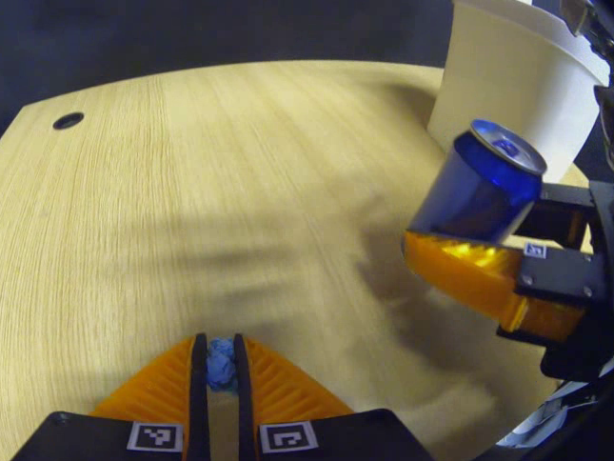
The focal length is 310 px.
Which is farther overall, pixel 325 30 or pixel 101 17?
pixel 325 30

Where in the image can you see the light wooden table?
(179, 196)

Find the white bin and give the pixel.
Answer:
(512, 82)

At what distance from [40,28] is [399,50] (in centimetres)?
78.0

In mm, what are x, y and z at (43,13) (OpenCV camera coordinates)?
(-392, -417, 228)

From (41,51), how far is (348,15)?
0.62 metres

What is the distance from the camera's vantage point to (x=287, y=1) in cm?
42.7

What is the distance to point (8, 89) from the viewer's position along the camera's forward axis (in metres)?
0.30

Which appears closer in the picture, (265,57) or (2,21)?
(2,21)

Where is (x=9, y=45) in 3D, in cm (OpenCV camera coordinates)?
(-47.6, -37.5, 23.3)

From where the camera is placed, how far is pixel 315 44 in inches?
21.57

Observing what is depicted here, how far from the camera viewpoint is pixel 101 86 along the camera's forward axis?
41.7 cm

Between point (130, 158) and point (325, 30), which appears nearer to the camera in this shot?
point (130, 158)

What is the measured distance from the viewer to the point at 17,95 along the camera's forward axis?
329 mm

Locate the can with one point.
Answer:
(479, 187)

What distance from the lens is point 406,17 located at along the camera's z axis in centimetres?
52.8

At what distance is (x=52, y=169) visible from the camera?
26.6 cm

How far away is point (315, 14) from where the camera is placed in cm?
47.6

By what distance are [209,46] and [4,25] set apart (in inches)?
16.04

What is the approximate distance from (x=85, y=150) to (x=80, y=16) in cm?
30.6
